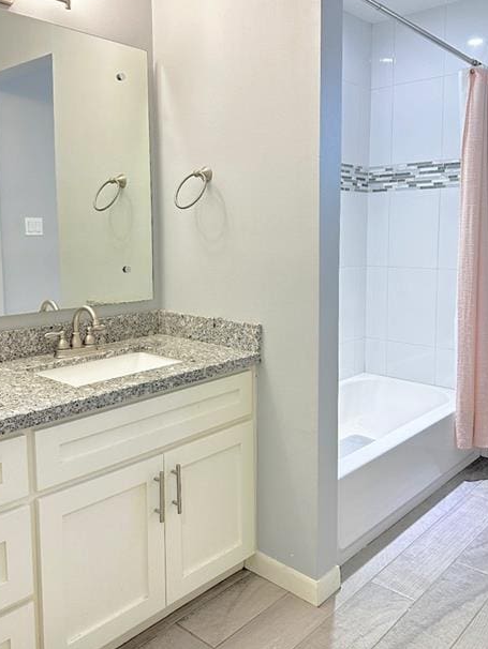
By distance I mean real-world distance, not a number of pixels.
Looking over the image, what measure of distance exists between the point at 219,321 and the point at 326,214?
2.00 ft

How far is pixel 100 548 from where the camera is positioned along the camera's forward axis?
5.53 feet

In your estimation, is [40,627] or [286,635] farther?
[286,635]

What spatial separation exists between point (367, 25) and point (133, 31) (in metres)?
1.71

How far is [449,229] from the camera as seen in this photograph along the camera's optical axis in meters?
3.25

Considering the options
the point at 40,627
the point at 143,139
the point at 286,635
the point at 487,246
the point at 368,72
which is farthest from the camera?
the point at 368,72

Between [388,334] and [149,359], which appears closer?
[149,359]

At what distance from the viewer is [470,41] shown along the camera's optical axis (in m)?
3.05

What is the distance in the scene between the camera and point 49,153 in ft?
6.83

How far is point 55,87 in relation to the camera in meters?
2.07

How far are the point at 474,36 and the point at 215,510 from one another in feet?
9.09

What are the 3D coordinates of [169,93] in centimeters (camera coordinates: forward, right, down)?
(227, -29, -92)

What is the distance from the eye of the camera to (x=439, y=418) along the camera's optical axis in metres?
2.88

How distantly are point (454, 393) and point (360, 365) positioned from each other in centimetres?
63

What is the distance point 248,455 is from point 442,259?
6.08 feet

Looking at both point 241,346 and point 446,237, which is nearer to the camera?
point 241,346

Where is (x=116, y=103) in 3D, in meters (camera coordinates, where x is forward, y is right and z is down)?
(2.24, -0.50, -0.87)

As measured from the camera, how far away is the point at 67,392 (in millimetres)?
1626

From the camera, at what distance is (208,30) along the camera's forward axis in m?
2.08

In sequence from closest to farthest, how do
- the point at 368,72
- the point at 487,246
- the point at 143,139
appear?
the point at 143,139, the point at 487,246, the point at 368,72

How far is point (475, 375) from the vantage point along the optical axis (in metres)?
2.96

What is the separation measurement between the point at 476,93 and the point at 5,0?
212 centimetres

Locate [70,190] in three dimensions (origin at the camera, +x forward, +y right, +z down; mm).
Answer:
(2157, -647, -503)
